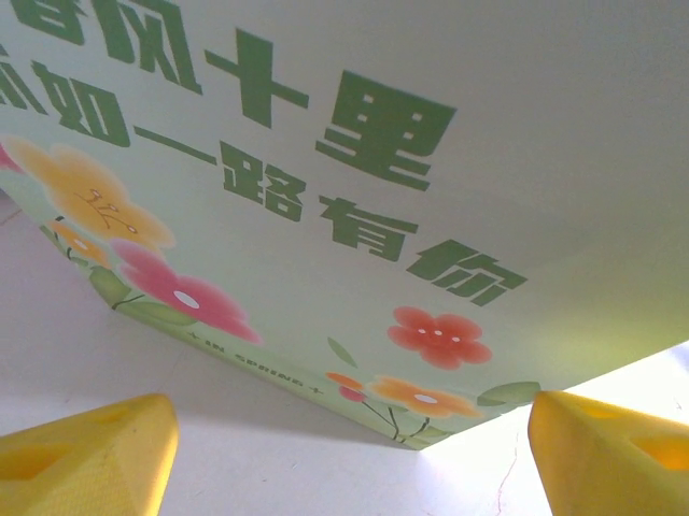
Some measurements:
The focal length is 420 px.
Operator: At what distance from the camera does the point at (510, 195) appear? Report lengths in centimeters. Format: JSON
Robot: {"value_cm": 6.6}
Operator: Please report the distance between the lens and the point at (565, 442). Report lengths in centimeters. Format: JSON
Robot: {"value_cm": 8.0}
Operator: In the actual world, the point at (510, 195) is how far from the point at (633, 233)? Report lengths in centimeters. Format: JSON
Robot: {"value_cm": 1.9}
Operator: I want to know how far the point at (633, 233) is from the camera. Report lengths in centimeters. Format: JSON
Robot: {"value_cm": 6.3}
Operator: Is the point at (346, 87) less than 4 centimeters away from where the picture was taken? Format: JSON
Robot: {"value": false}
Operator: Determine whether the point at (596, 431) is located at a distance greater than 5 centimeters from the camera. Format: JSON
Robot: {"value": true}
